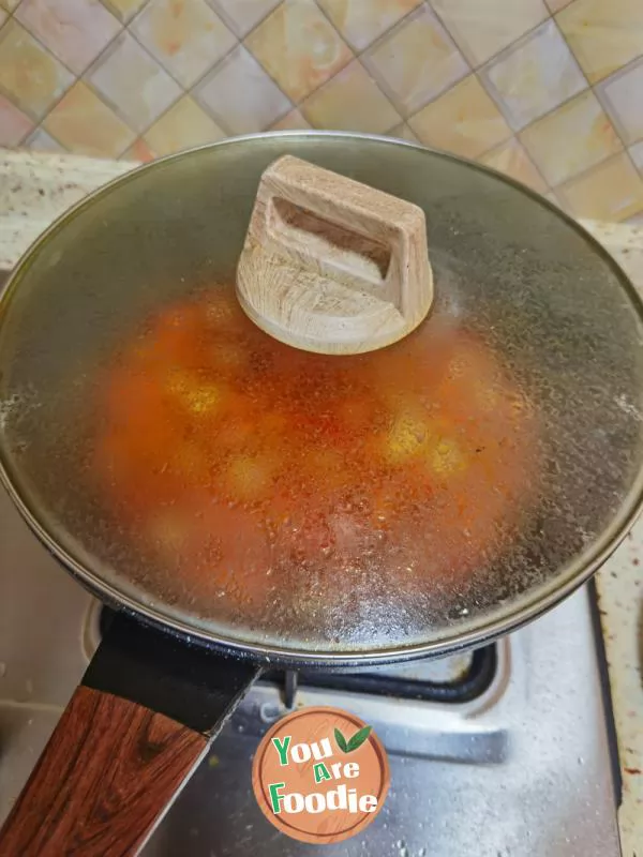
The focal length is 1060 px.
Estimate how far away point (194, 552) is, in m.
0.380
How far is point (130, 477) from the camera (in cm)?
39.2
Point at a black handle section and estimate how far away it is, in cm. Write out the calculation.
Location: (168, 675)
Edges: (98, 651), (241, 696)
Span in pixels = sqrt((241 - 98)**2 + (696 - 651)**2) = 150 px
Actual span ~ 5.5 cm
Distance from the camera = focal length * actual span / span in pixels = 1060 * 5.5 / 150 = 38.9 cm
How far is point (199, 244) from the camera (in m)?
0.455
